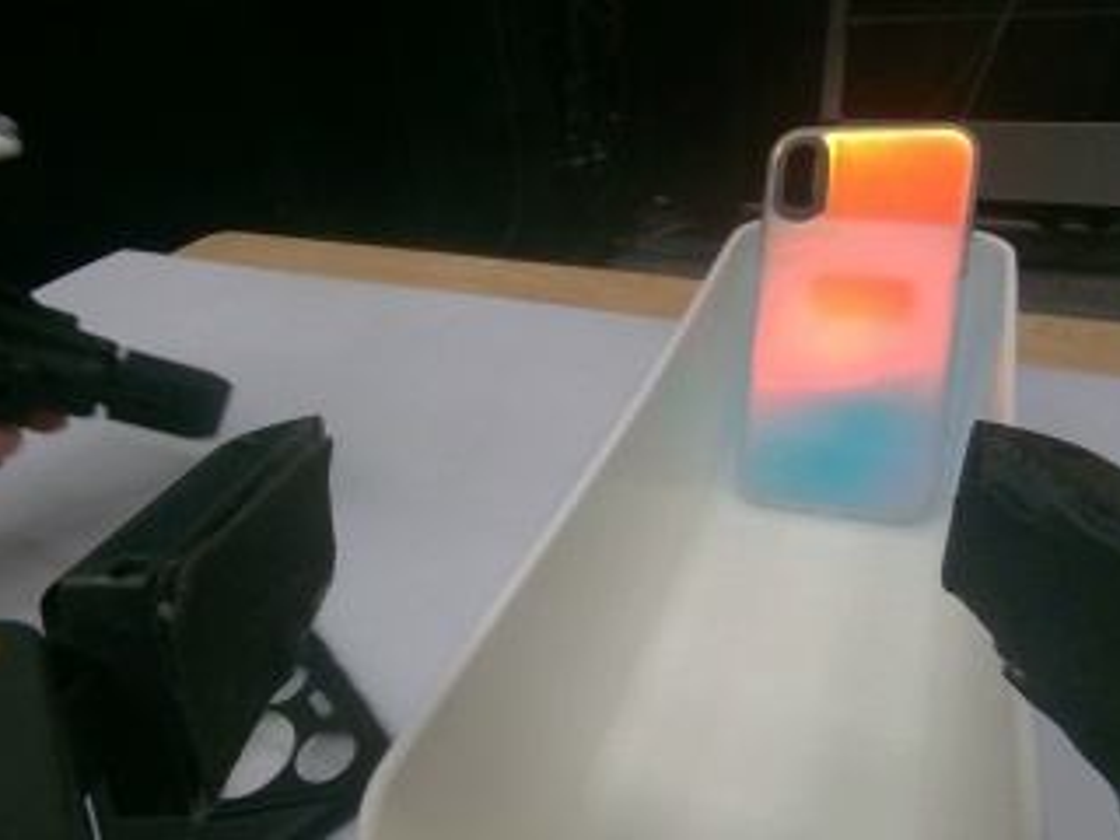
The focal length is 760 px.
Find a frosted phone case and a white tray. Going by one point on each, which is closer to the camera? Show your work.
Frosted phone case: at (869, 187), depth: about 28.1 cm
White tray: at (726, 673), depth: about 24.4 cm
Depths: 24.4 < 28.1
Closer to the camera: white tray
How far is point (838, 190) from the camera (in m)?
0.285
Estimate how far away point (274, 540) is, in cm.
7.8
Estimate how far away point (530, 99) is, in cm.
150.9
